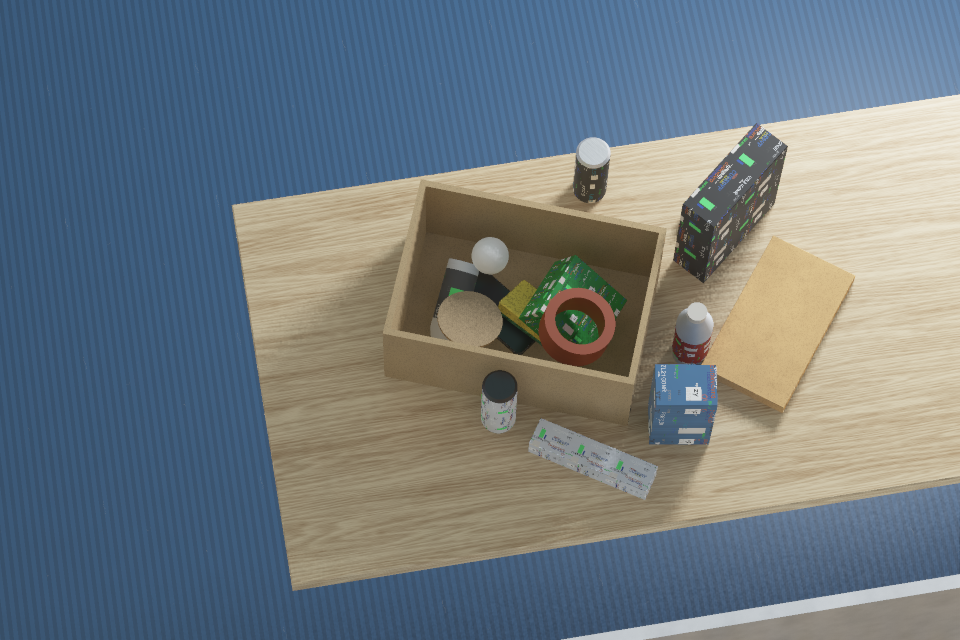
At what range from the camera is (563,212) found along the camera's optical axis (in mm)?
4697

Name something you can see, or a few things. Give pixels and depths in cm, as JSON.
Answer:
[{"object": "bottle", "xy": [692, 335], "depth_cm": 467.8}, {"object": "can", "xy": [499, 401], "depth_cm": 461.7}]

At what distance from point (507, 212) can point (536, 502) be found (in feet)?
1.454

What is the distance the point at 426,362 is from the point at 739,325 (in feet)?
1.623

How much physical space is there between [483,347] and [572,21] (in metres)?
1.244

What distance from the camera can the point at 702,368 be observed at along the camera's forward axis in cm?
460.8

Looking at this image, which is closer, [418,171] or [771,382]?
[771,382]

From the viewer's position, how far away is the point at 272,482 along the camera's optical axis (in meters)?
5.495

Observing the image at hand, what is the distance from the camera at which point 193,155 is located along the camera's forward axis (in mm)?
5744

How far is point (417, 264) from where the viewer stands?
4.831m

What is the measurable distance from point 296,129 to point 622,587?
106.6 cm

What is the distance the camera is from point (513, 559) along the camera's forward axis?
5.445 metres

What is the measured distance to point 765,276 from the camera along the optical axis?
482.2 cm

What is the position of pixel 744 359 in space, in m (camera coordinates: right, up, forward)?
(0.405, -0.061, 4.767)

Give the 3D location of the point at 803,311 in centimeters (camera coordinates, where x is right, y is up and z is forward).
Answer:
(49.9, 1.3, 480.0)

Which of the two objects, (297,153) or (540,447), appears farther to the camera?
(297,153)

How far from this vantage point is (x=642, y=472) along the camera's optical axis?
4676 millimetres

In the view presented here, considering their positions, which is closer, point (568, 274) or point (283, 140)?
point (568, 274)
